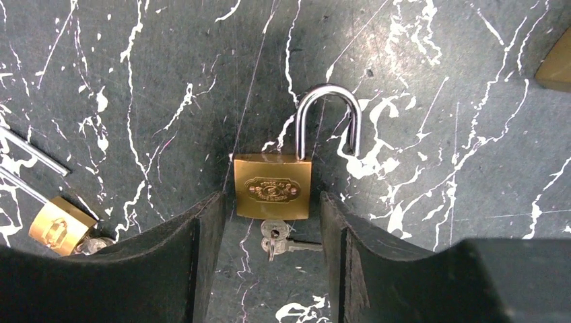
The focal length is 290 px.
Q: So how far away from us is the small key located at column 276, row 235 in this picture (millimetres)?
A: I'd estimate 161 millimetres.
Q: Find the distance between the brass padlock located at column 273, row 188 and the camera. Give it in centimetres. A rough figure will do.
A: Around 14 centimetres.
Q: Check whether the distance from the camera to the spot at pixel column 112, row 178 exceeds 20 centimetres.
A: No.
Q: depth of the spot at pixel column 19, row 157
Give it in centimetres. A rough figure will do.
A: 16 centimetres or so.
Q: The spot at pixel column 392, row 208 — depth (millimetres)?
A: It's about 151 millimetres away.
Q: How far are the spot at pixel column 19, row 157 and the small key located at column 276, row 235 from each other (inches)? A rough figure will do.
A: Approximately 6 inches.
